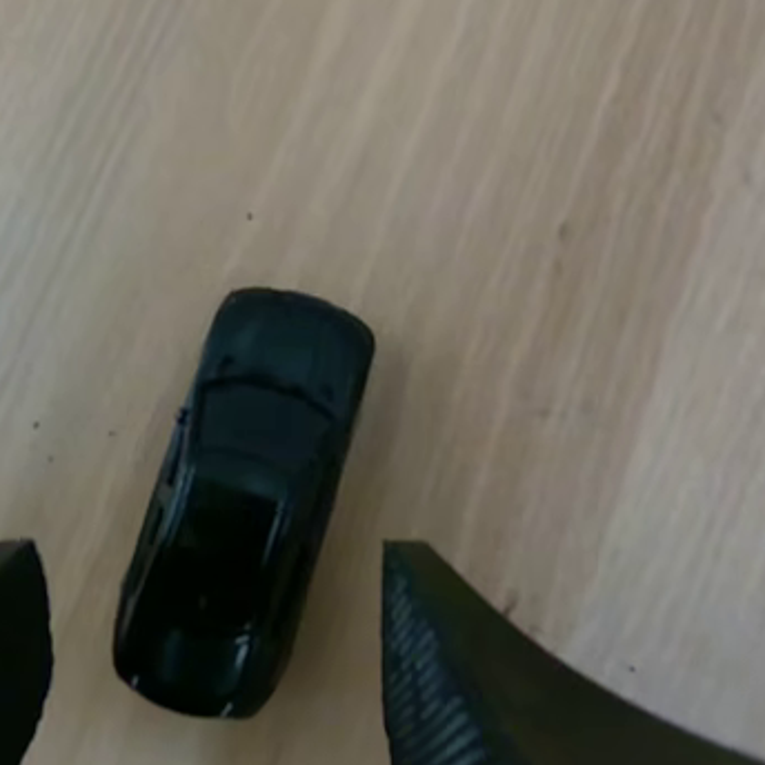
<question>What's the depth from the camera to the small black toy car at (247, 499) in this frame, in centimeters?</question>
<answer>approx. 13.0 centimeters</answer>
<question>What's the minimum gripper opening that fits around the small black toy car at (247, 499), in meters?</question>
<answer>approx. 0.027 meters</answer>
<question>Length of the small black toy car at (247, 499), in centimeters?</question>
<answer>approx. 6.8 centimeters</answer>
